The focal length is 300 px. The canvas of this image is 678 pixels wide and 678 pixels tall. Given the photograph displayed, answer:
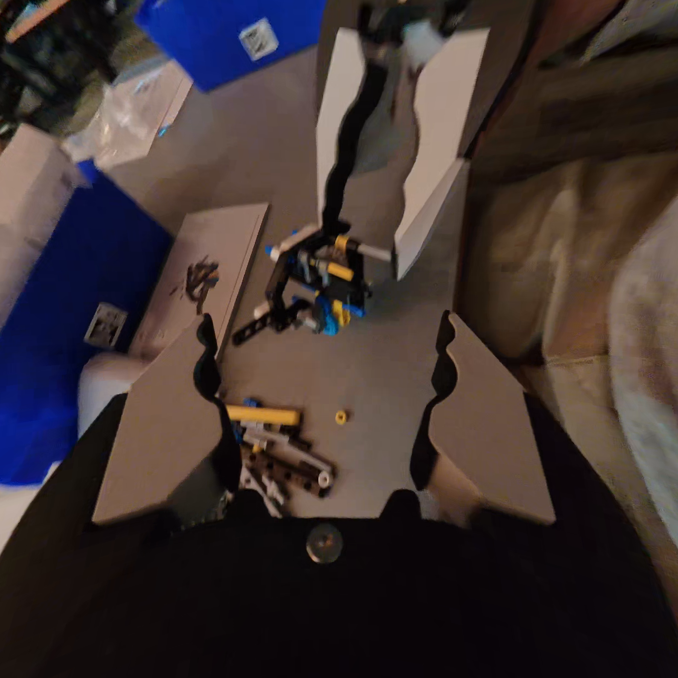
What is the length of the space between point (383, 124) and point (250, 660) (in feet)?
0.753

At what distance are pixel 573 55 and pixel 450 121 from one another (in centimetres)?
11.5

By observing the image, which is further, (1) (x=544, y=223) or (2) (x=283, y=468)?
(1) (x=544, y=223)

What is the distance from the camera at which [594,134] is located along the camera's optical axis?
0.947 metres

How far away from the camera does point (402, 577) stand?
0.047 meters

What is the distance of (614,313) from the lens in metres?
0.172

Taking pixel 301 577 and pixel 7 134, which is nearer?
pixel 301 577

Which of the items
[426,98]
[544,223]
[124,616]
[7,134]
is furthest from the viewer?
[7,134]

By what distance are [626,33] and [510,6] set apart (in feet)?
0.346

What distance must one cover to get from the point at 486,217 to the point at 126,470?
0.309 metres

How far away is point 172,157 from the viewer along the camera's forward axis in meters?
0.433

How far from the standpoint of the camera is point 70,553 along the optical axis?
0.051 m

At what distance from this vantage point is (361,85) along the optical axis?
148mm

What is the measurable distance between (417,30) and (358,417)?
21.3 centimetres

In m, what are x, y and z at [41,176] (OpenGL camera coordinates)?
(-0.247, 0.135, -0.243)

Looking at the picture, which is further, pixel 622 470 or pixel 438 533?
pixel 622 470

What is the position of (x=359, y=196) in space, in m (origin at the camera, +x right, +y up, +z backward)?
(0.018, 0.130, -0.275)

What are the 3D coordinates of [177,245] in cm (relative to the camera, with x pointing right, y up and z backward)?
(-19.1, 11.0, -35.1)

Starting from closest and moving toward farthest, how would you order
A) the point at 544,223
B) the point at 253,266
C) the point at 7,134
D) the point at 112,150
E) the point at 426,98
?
the point at 426,98 → the point at 544,223 → the point at 253,266 → the point at 112,150 → the point at 7,134

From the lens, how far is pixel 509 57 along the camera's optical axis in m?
0.111

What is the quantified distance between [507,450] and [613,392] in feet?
0.492

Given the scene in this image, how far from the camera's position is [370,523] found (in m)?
0.053

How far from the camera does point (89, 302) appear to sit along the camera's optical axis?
0.287m
